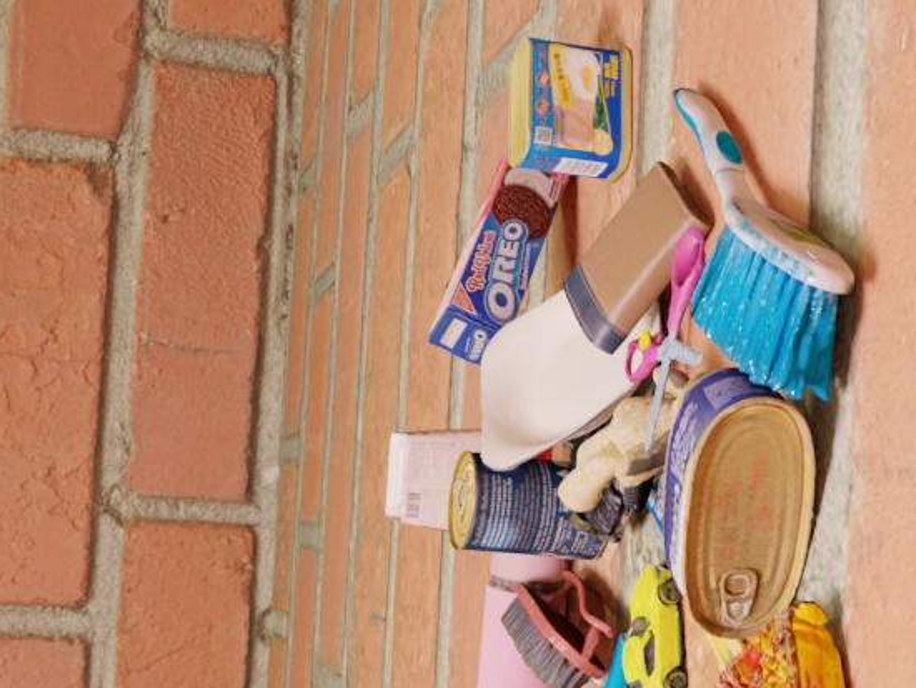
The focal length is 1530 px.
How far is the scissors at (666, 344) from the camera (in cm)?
88.2
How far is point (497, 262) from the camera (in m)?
1.221
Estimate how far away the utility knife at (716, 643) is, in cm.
96.9
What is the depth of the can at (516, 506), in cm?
115.8
